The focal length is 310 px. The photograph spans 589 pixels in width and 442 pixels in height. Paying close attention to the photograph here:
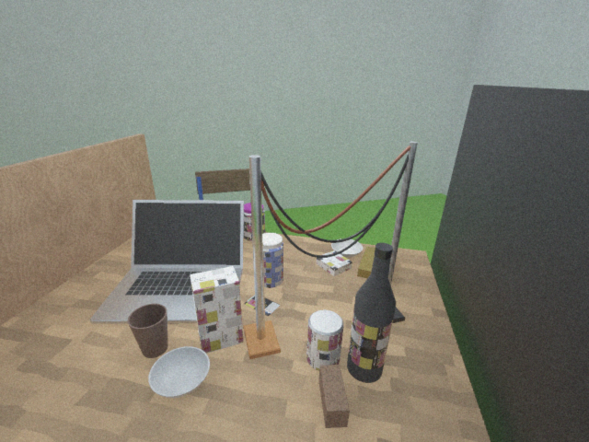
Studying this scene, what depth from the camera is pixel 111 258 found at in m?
1.046

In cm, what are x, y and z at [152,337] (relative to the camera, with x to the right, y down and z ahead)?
(-30.0, 24.6, 65.0)

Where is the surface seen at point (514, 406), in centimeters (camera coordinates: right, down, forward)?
(37.7, 31.7, 52.6)

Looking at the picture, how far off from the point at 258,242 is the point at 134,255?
57.5 centimetres

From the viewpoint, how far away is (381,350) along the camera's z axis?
0.601 m

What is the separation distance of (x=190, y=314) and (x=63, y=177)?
0.545 m

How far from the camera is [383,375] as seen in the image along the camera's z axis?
65.3 cm

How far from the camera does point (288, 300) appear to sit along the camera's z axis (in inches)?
34.05

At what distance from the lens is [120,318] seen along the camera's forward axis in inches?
30.46

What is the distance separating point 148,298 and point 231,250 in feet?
0.894

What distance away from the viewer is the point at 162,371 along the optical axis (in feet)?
2.083

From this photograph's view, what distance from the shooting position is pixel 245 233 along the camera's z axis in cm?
116.2

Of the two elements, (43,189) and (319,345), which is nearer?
(319,345)

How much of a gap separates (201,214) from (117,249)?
37.2 cm

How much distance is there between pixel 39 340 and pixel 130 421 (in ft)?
1.155

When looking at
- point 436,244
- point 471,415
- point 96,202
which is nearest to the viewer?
point 471,415

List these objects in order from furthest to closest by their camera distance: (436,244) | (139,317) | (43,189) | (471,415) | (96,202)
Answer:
(436,244) > (96,202) > (43,189) > (139,317) > (471,415)

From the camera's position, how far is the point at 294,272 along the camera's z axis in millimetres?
992

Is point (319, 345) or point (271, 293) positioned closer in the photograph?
point (319, 345)

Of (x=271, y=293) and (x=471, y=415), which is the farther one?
(x=271, y=293)

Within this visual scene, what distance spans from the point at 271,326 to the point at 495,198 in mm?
592

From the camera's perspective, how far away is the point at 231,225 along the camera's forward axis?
99.1 centimetres

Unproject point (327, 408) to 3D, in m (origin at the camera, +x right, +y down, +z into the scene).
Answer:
(0.057, 0.326, 0.536)
